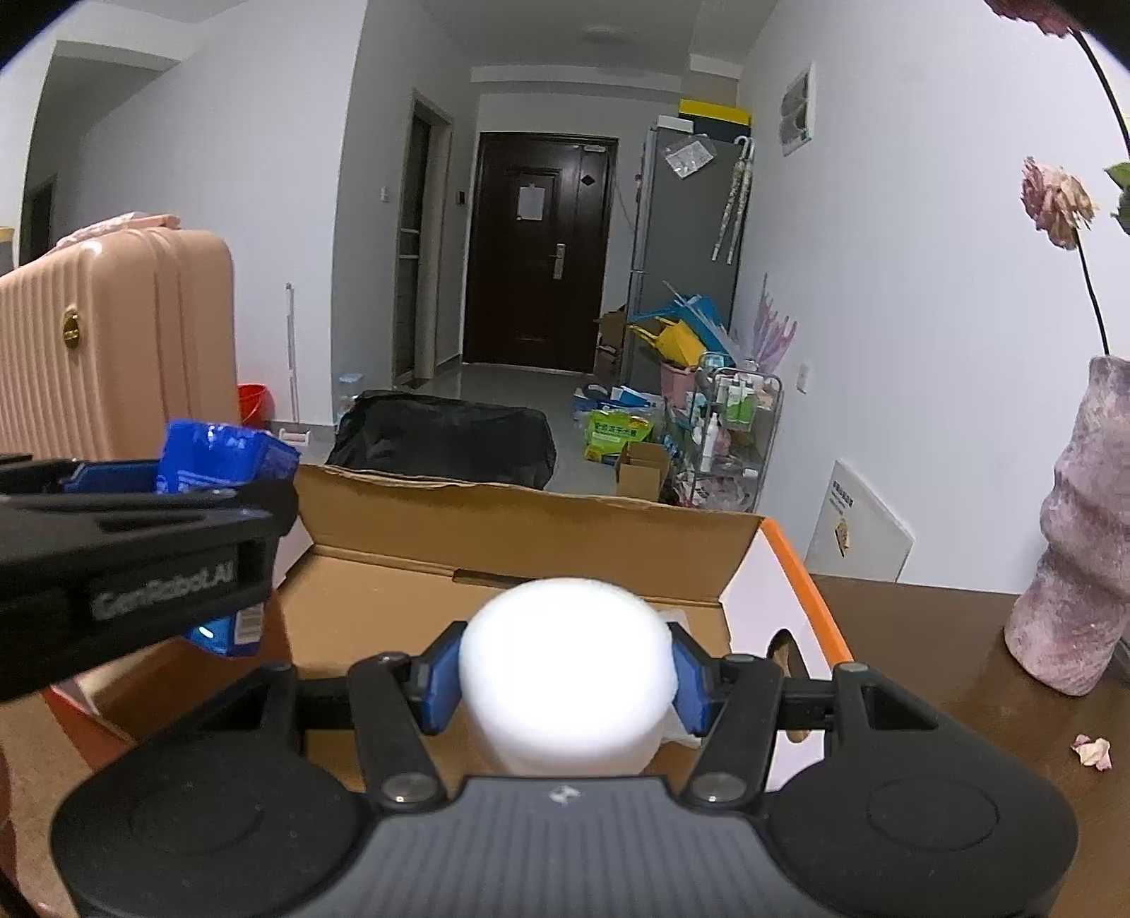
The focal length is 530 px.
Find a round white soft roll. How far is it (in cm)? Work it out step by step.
Position in the image: (566, 671)
Opposite edges: (459, 680), (676, 674)
Size in pixels = √((676 − 459)² + (680 − 674)²) = 217 px
True size ≈ 4.8 cm
Depth = focal length × true size / size in pixels = 530 × 4.8 / 217 = 11.7 cm
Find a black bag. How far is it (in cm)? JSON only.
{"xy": [445, 438], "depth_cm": 106.3}
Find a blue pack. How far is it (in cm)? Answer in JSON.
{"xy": [227, 452], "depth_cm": 13.8}
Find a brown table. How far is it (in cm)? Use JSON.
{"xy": [954, 678], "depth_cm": 26.8}
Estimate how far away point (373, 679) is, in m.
0.086
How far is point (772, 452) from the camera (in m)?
1.725
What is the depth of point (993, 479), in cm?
60.6
